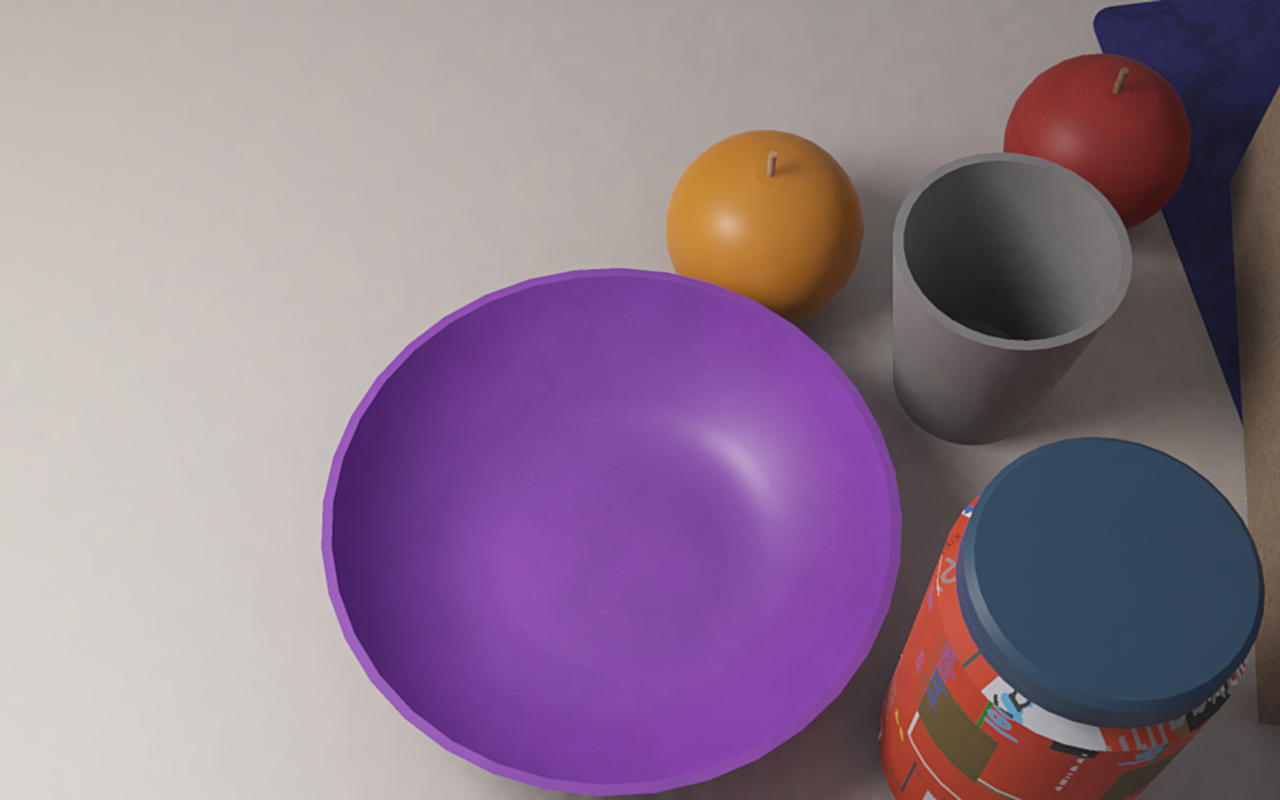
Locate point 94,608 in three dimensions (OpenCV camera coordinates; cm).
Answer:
(-16.8, 6.4, 51.5)

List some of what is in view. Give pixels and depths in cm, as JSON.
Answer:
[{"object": "jar", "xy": [1073, 630], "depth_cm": 36.7}]

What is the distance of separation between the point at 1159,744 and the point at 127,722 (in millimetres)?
296

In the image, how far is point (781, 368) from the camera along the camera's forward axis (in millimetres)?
522

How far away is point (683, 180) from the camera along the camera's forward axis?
1.767ft

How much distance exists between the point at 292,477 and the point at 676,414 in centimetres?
12.5

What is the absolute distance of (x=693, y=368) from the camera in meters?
0.54

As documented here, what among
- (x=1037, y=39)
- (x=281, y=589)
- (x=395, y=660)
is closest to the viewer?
(x=395, y=660)

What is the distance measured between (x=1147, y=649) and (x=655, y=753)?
158 millimetres

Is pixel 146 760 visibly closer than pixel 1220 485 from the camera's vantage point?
Yes

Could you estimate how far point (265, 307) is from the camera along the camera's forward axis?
56.9 centimetres

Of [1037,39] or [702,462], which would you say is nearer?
[702,462]

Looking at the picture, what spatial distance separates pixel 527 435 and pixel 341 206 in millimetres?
118

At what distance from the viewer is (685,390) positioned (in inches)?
21.16

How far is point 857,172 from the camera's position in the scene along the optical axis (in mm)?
597

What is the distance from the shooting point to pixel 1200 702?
0.37 meters

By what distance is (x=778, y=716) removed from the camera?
0.47 meters

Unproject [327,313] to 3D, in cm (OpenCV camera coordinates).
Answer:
(-10.6, -2.9, 56.7)
